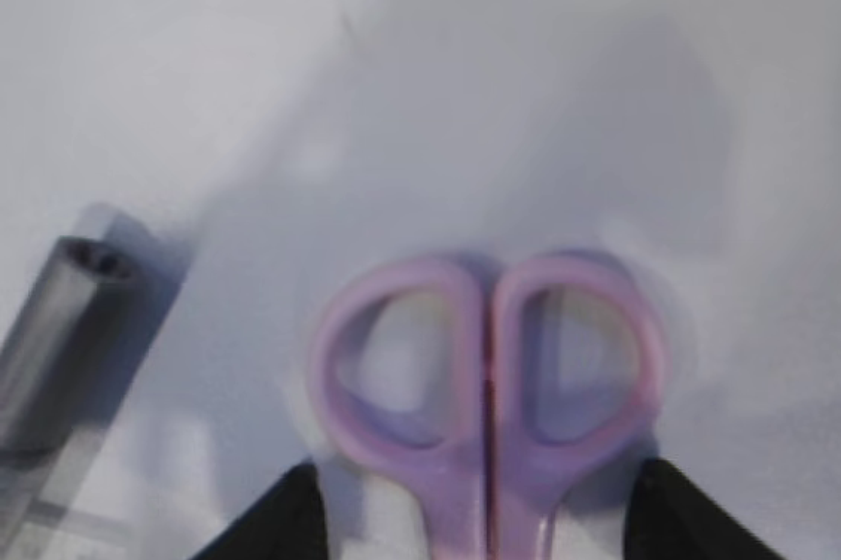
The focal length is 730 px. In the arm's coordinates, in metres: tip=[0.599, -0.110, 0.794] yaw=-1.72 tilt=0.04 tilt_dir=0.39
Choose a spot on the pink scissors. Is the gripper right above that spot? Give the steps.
Pink scissors: at (490, 432)
Spot straight below the gripper: (472, 482)
Error right in the picture: about 0.003 m
Error up in the picture: about 0.012 m
Picture right, in the arm's axes = (cos(yaw), sin(yaw)) = (cos(-1.72), sin(-1.72)) = (-0.149, -0.989)
Picture up, in the arm's axes = (-sin(yaw), cos(yaw)) = (0.989, -0.149)
Move = error right * picture right + error up * picture up = 0.003 * (-0.149, -0.989) + 0.012 * (0.989, -0.149) = (0.011, -0.005) m
Target = tip + move = (0.599, -0.110) + (0.011, -0.005) = (0.610, -0.115) m
Distance to move = sqrt(0.011^2 + (-0.005)^2) = 0.012 m
Lined up (within 0.02 m)? 0.012 < 0.02, so yes
